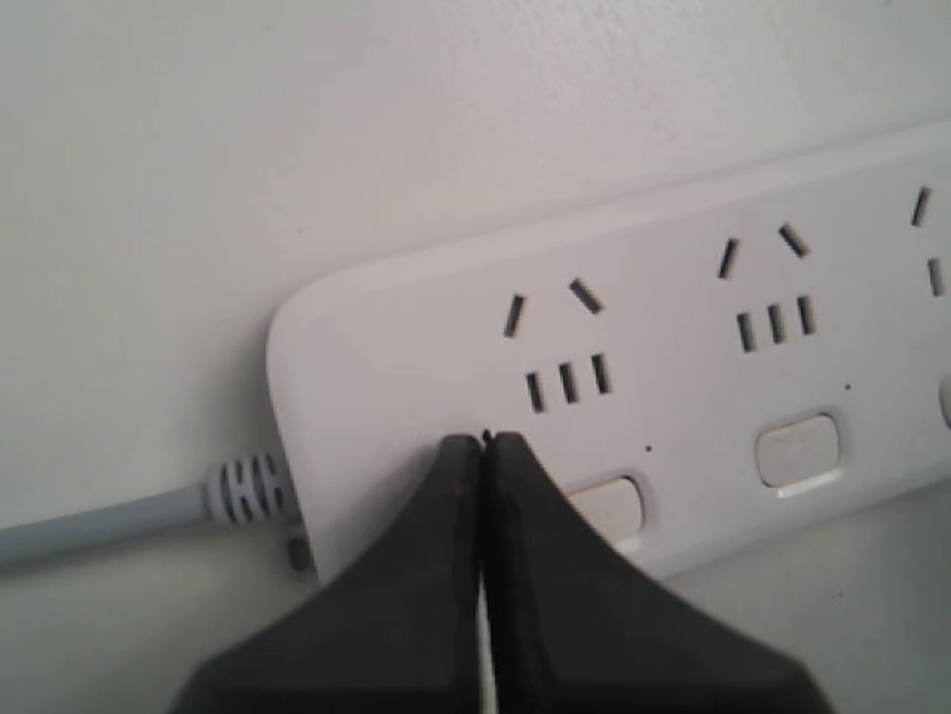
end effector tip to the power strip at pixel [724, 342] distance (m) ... 0.056
